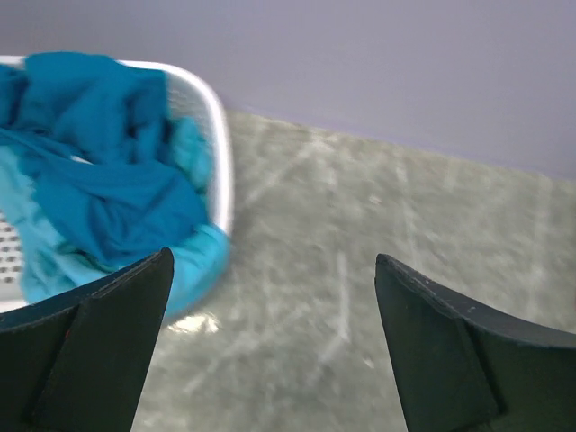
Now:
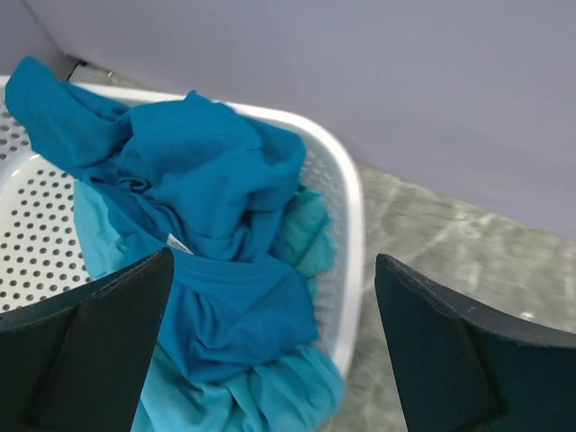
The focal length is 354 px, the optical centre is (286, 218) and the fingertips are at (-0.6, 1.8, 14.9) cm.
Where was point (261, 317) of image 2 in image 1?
[160, 212]
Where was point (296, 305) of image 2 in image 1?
[187, 199]
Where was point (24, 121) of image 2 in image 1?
out of view
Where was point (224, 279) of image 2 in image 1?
[123, 182]
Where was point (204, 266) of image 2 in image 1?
[104, 173]
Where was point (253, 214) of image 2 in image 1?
[136, 128]
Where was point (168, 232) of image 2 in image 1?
[72, 155]
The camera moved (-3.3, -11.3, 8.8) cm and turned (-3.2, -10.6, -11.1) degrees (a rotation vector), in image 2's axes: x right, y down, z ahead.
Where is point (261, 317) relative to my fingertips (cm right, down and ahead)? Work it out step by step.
In image 1: (160, 212)
Lens distortion: small
With the camera's turn undone = (160, 212) rotated by (3.2, 10.6, 11.1) degrees = (234, 176)
Shift in y = 176 - 317 = -141 px
Pixels from centre = 176 - 218 = -42 px
Depth = (focal length × move down - pixels from centre × move ahead) / shift = (354 × (-11.3) - (-42) × 8.8) / (-141) = (-4000.2 - (-369.6)) / (-141) = -3630.6 / (-141) = 25.7 cm
Right of the camera = (x - centre x) × depth / focal length = (261 - 286) × 25.7 / 354 = -1.8 cm
Down from the camera = (y - centre y) × depth / focal length = (317 - 218) × 25.7 / 354 = 7.2 cm
Offset = (right, down, depth) - fingertips = (-1.8, 7.2, 25.7) - (-0.6, 1.8, 14.9) = (-1.2, 5.4, 10.8) cm
Between the fingers? no
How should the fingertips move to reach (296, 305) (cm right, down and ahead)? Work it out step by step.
In image 1: (187, 199)
Lens distortion: small
With the camera's turn undone = (187, 199) rotated by (3.2, 10.6, 11.1) degrees = (261, 168)
Shift in y = 168 - 305 = -137 px
Pixels from centre = 168 - 218 = -50 px
Depth = (focal length × move down - pixels from centre × move ahead) / shift = (354 × (-11.3) - (-50) × 8.8) / (-137) = (-4000.2 - (-440)) / (-137) = -3560.2 / (-137) = 26.0 cm
Right of the camera = (x - centre x) × depth / focal length = (296 - 286) × 26.0 / 354 = 0.7 cm
Down from the camera = (y - centre y) × depth / focal length = (305 - 218) × 26.0 / 354 = 6.4 cm
Offset = (right, down, depth) - fingertips = (0.7, 6.4, 26.0) - (-0.6, 1.8, 14.9) = (1.3, 4.6, 11.1) cm
Between the fingers? no
